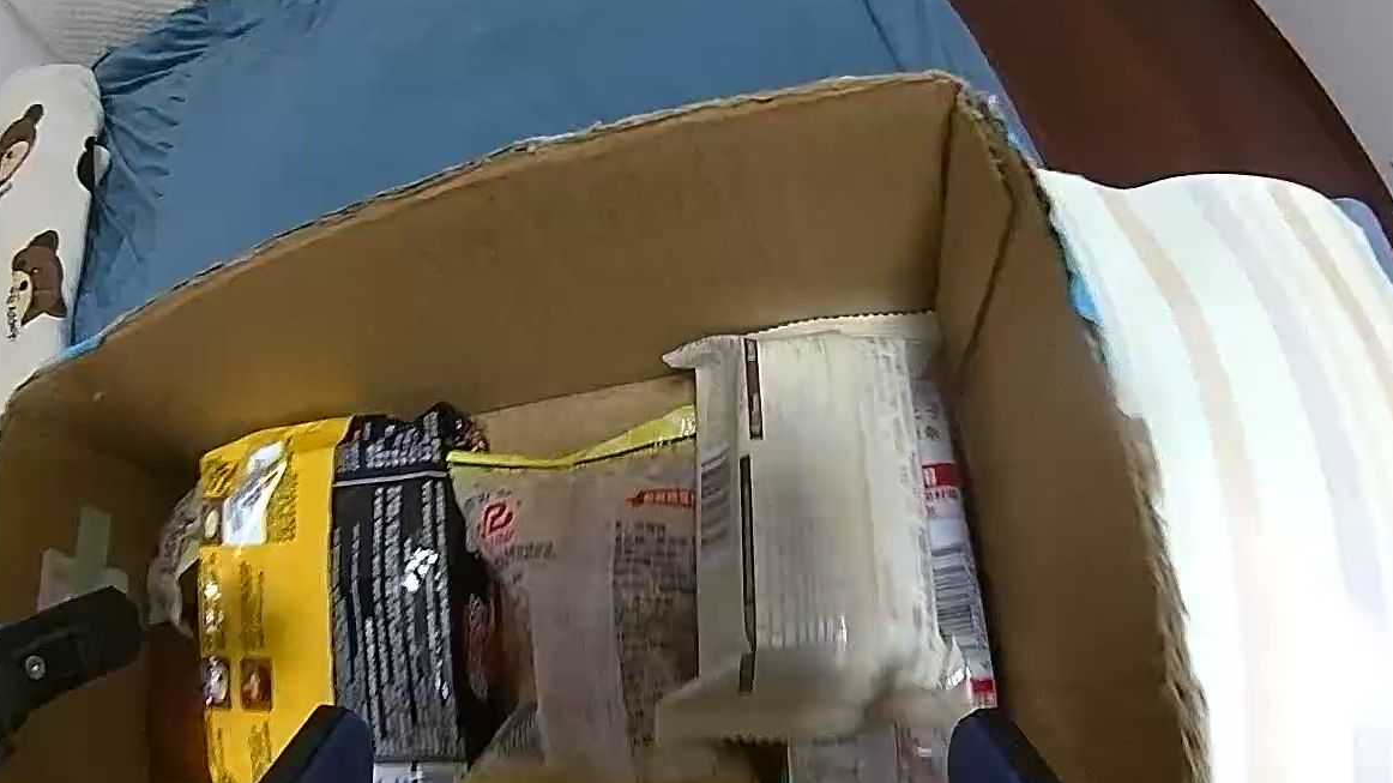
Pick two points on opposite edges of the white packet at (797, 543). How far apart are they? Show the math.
True span ≈ 9.8 cm
Edge pixels: (777, 327), (816, 738)
Span in pixels = sqrt((816 - 777)^2 + (738 - 327)^2) = 413 px
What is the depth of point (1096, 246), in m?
0.196
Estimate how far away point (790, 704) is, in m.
0.158
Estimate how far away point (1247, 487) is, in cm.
16.2
